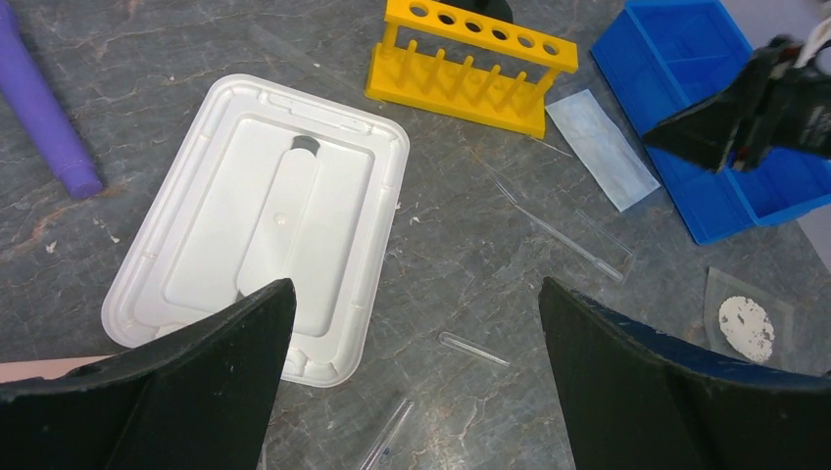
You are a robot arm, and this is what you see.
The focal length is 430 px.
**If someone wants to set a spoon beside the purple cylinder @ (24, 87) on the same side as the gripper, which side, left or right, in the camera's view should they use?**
right

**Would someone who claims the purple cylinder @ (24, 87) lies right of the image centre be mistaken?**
yes

